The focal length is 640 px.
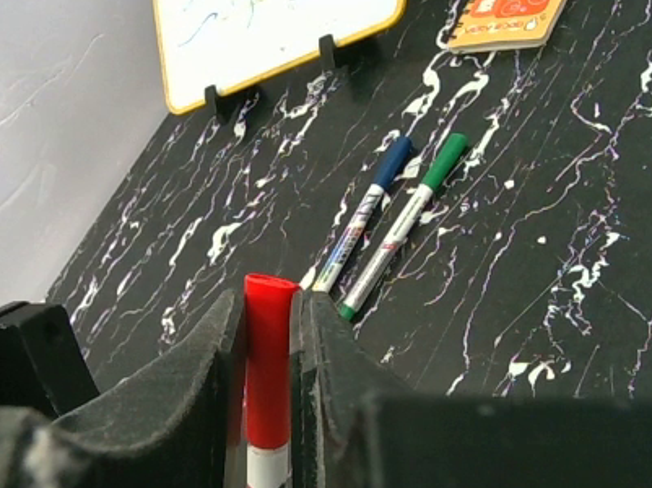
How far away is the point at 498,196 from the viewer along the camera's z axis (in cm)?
38.5

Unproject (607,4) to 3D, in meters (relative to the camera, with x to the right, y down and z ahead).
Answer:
(0.182, -0.156, 0.414)

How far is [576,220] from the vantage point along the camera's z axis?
0.343 m

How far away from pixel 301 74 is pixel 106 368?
32.5 centimetres

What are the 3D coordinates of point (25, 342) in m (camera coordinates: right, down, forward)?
(-0.085, 0.028, 0.178)

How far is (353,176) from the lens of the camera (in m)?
0.480

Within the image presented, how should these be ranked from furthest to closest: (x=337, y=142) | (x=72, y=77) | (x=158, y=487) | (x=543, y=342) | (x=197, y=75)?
1. (x=72, y=77)
2. (x=197, y=75)
3. (x=337, y=142)
4. (x=543, y=342)
5. (x=158, y=487)

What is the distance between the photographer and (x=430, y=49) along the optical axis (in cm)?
50.6

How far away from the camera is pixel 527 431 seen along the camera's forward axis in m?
0.032

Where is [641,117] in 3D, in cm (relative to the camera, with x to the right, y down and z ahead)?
(17.3, -6.9, 35.2)

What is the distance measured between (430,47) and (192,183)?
267 mm

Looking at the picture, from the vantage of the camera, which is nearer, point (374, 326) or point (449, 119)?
point (374, 326)

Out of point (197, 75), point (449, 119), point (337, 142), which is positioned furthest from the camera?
point (197, 75)

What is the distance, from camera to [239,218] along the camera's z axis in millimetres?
546

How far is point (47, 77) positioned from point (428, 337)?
1.818 ft

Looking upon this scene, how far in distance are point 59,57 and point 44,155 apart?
11.1 cm

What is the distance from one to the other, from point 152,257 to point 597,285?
16.33 inches

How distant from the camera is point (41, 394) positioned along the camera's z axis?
180mm

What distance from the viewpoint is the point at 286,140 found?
1.855 feet

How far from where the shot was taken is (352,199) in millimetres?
468

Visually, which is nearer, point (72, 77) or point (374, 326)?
point (374, 326)

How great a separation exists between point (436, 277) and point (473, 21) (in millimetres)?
209

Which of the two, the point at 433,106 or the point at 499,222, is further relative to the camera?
the point at 433,106
